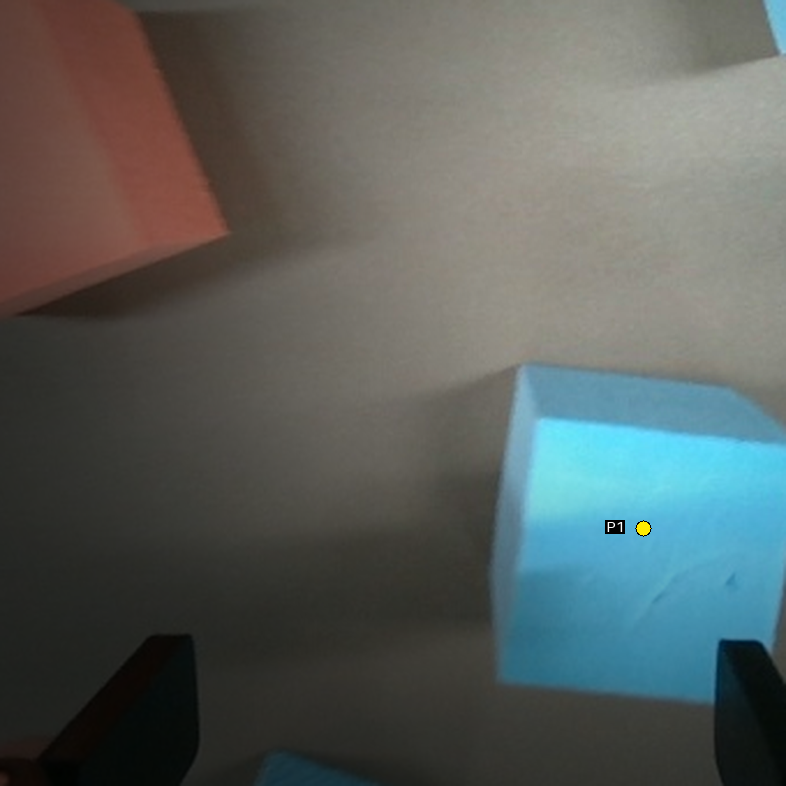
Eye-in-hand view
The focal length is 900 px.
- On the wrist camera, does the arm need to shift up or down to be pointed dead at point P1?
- Up.
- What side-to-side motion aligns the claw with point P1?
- 3.9 centimeters to the right.
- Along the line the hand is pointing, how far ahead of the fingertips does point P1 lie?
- 3.5 centimeters.
